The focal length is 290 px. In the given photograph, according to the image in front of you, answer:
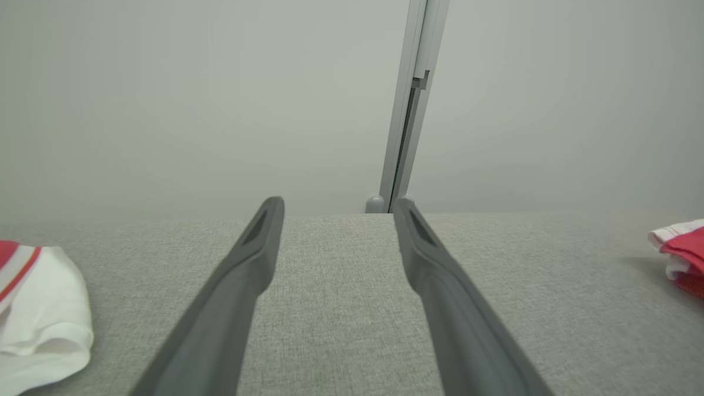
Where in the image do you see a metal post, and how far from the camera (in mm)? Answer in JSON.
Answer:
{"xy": [409, 101], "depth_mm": 544}

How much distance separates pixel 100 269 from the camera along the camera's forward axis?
210mm

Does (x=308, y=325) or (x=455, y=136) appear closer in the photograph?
(x=308, y=325)

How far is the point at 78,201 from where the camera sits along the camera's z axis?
0.50 metres

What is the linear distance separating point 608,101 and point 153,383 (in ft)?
2.82

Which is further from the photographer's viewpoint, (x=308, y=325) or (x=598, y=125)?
(x=598, y=125)

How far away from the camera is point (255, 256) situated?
7.7 cm

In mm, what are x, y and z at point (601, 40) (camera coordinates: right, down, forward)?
(498, -315, 547)

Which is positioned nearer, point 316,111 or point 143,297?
point 143,297

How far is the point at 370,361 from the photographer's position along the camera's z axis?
162mm

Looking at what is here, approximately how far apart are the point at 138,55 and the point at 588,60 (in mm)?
825

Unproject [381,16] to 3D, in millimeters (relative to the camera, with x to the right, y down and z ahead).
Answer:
(50, -302, 464)

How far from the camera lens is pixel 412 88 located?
53.4 centimetres

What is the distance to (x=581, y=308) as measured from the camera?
21.2cm

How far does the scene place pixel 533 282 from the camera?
0.770 ft

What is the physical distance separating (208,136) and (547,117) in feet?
2.25

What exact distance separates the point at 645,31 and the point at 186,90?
35.09 inches

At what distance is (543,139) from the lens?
0.63m
